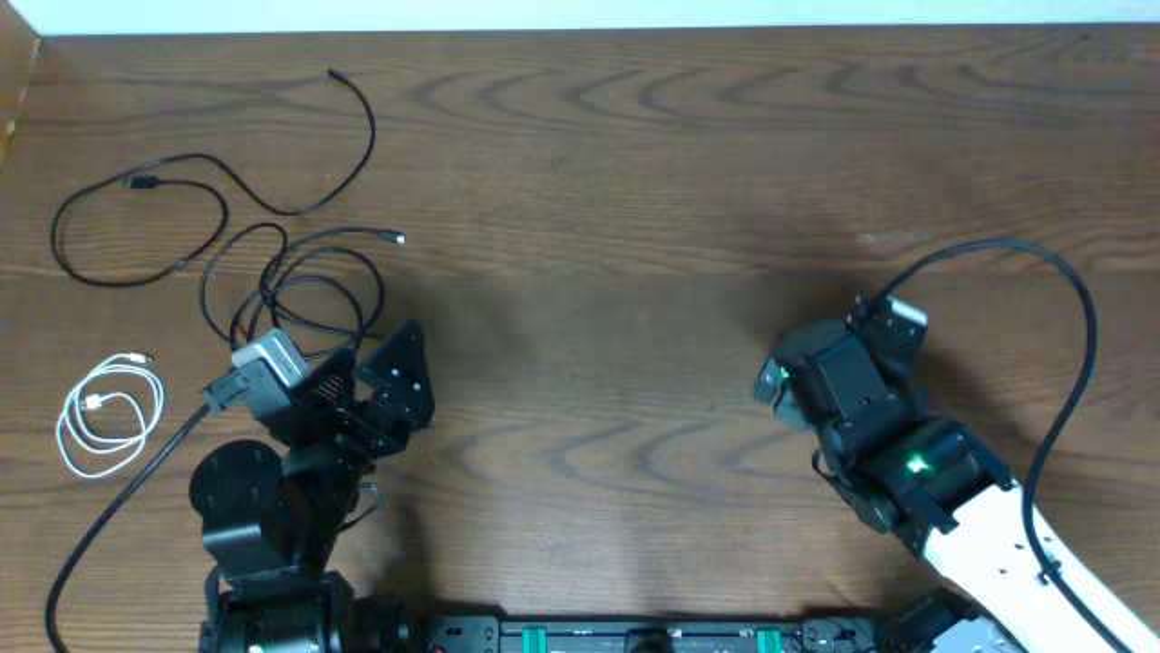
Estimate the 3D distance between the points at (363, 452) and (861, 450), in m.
0.36
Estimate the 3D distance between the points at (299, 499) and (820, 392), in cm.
36.2
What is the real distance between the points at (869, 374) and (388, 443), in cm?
35.0
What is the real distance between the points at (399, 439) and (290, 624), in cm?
14.9
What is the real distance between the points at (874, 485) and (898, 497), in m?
0.02
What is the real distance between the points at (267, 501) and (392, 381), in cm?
13.2
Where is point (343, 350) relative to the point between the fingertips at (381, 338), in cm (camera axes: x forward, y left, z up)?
2.3, 3.8, -1.1
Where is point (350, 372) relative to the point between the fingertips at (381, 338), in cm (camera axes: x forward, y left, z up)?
2.3, 3.2, -3.0
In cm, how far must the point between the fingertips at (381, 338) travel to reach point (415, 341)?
5.3
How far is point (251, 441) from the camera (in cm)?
52.6
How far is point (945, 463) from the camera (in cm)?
52.6
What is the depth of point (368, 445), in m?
0.63
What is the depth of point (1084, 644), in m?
0.45
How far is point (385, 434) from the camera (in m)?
0.61
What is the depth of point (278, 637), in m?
0.52
